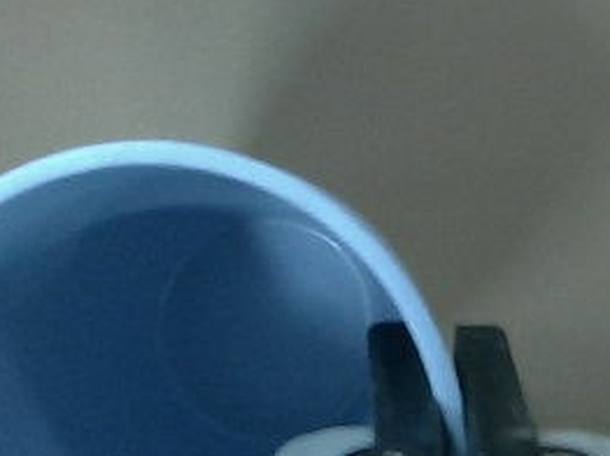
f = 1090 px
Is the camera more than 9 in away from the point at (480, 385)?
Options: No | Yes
No
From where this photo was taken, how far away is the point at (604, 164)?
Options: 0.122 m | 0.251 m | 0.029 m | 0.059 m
0.251 m
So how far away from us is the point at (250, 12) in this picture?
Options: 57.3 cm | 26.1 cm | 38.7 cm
26.1 cm
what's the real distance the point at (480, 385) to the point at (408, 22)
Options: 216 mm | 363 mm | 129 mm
129 mm
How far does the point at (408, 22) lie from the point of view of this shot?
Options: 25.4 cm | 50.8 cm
25.4 cm
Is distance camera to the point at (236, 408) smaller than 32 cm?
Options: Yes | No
Yes
